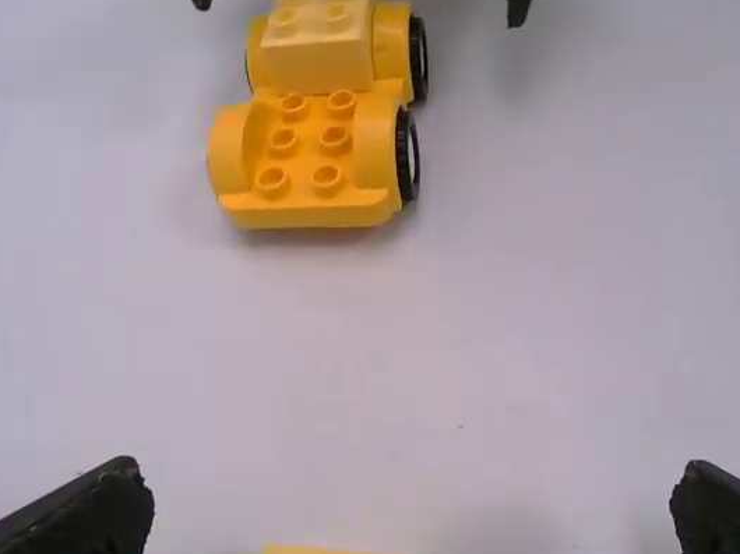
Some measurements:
Input: Compare the depth of the point at (32,90) and the point at (380,256). Which is farther?
Output: I think the point at (32,90).
Input: Check which of the yellow car at (306,156) and the point at (437,77) is farther from the camera.
Output: That would be the point at (437,77).
Input: Tell me if the point at (28,127) is nearer to the camera than 4 inches.
Output: No.
Input: i need the depth for the point at (398,16)
Output: The point at (398,16) sits about 6.9 inches away.
Input: Please report the distance between the lens and the point at (328,182).
Output: Maybe 6.2 inches.
Input: Camera distance of the point at (183,108)?
Output: Depth: 8.8 inches.
Input: need distance the yellow car at (306,156) to the point at (380,256)
Output: About 1.5 inches apart.
